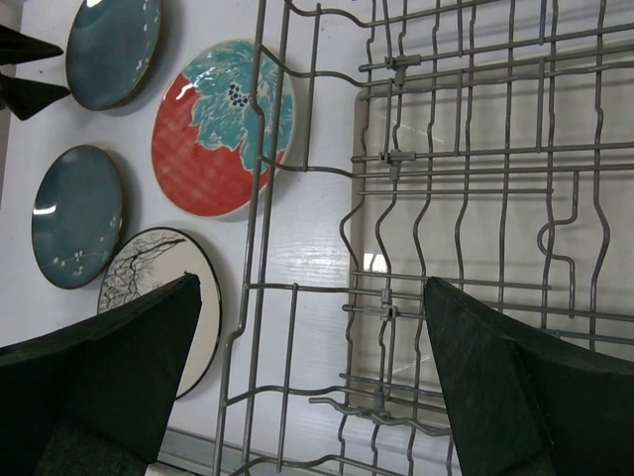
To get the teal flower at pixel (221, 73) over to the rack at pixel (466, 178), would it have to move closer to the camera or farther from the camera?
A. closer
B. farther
A.
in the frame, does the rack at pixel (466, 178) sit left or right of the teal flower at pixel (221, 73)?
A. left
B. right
B.
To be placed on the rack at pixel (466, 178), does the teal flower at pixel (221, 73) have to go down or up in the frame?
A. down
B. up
A.
